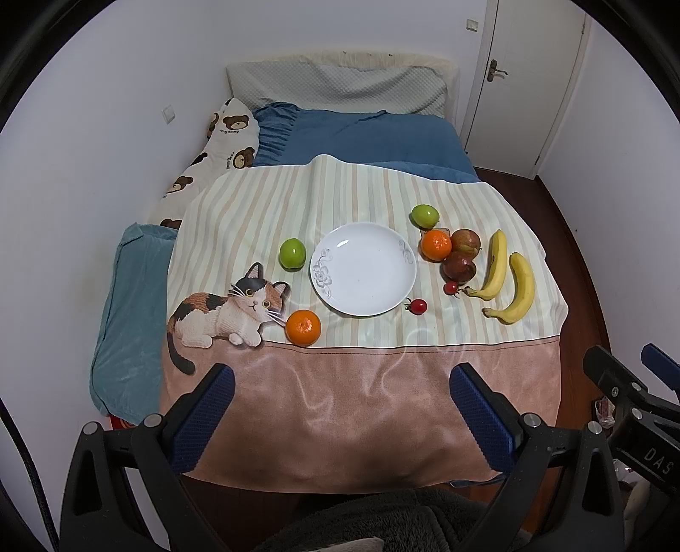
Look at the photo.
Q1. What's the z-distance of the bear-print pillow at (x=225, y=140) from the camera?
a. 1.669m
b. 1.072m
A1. b

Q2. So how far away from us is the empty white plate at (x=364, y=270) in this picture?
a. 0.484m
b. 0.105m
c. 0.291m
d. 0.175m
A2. a

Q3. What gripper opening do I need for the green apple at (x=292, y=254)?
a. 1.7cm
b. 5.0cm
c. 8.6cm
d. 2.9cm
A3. b

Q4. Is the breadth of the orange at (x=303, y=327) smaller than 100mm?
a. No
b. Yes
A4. b

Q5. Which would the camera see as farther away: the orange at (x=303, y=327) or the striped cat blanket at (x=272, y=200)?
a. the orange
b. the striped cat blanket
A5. b

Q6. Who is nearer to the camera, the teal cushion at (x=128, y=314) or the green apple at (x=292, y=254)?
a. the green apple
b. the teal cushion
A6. a

